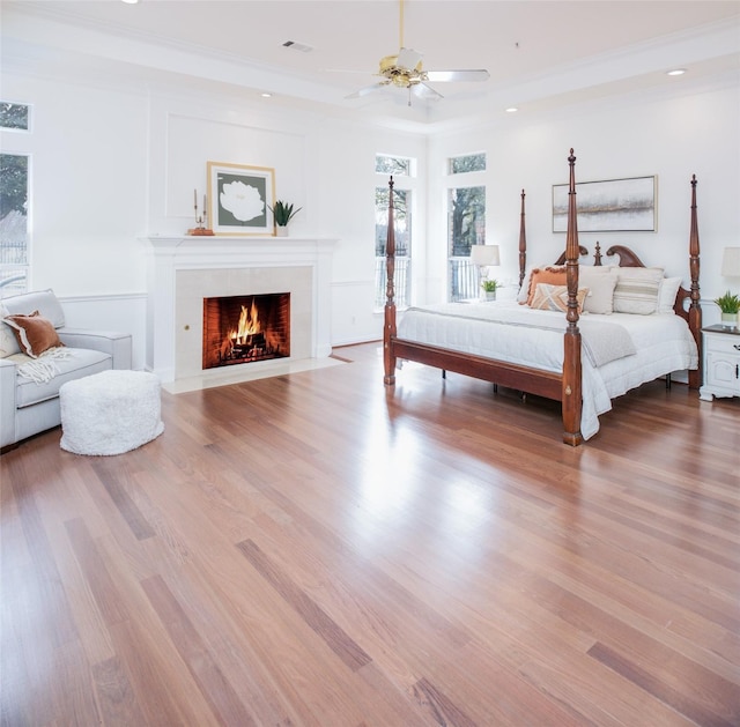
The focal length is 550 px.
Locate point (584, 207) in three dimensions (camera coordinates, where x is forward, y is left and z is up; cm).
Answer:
(609, -237, 173)

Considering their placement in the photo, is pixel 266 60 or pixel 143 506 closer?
pixel 143 506

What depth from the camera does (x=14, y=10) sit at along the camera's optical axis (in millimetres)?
4098

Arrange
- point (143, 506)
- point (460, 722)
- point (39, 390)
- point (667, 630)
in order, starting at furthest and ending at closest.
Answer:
point (39, 390)
point (143, 506)
point (667, 630)
point (460, 722)

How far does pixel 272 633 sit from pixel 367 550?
2.13 feet

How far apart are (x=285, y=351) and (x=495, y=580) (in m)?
4.75

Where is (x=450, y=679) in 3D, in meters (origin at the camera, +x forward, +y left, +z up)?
(1.72, -0.25, -0.98)

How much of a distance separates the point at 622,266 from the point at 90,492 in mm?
5270

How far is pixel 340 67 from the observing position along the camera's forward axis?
5.39 m

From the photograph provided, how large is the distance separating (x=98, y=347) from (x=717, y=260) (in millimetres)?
5602

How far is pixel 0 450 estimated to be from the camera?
360cm

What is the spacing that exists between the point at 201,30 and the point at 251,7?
664mm

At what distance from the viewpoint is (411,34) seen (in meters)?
4.62

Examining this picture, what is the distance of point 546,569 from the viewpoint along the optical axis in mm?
2326

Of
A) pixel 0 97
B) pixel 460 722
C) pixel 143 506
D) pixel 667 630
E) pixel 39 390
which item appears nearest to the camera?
pixel 460 722

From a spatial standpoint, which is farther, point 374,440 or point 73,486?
point 374,440

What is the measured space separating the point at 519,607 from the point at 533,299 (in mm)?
3993

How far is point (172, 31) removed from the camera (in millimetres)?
4578

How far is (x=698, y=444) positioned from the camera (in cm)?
379

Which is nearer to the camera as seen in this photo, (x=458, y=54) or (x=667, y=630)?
(x=667, y=630)

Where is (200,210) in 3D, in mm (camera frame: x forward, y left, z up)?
(5840, 1794, 1616)

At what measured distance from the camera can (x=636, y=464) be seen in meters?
3.46

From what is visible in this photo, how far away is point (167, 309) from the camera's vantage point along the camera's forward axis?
5.57 metres
